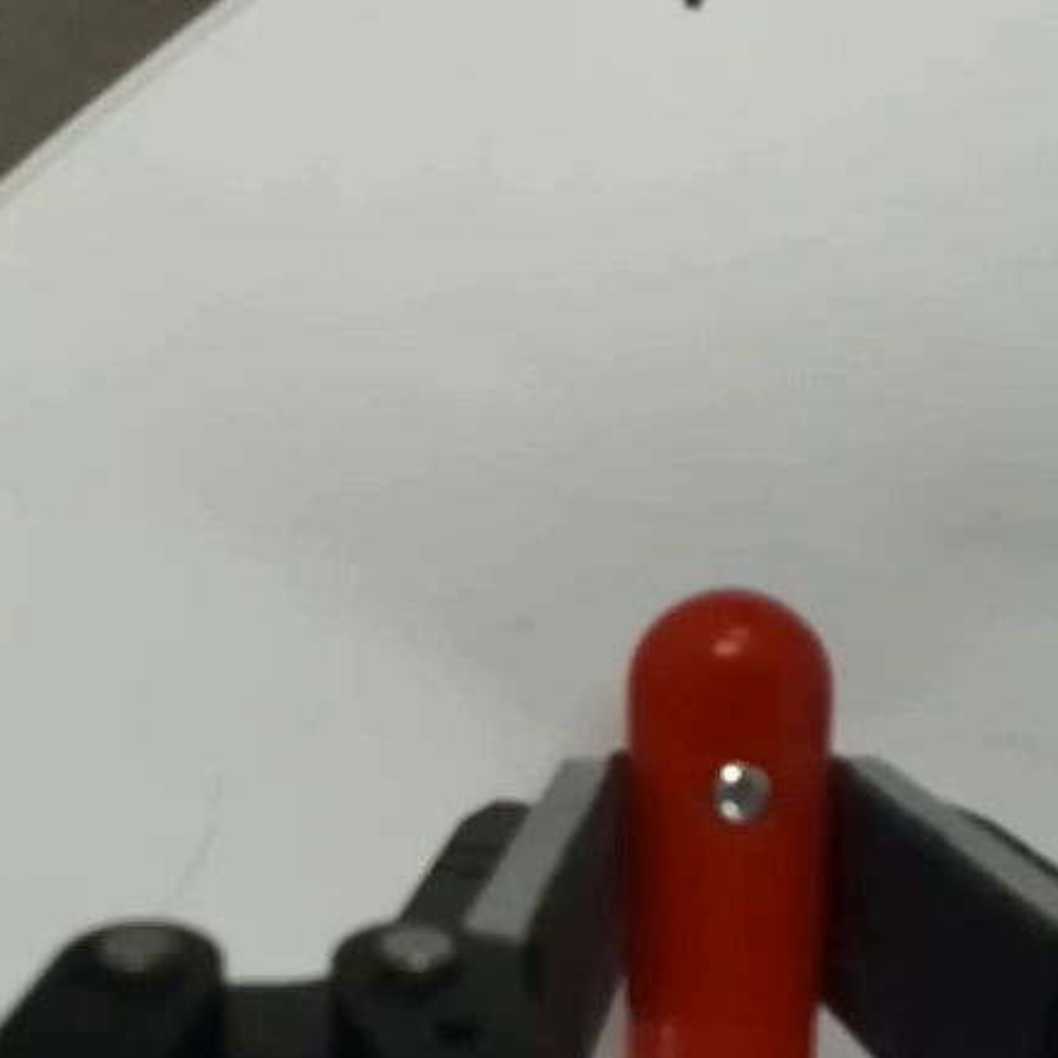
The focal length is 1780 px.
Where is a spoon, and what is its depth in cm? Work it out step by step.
Location: (730, 976)
Edges: (631, 920), (828, 920)
Apparent size = 828 - 631 = 197 px
Physical size ~ 1.8 cm
Depth = focal length * physical size / apparent size = 1780 * 1.8 / 197 = 16.3 cm
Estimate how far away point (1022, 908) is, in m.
0.130
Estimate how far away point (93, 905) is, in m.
0.195
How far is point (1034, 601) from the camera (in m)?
0.182
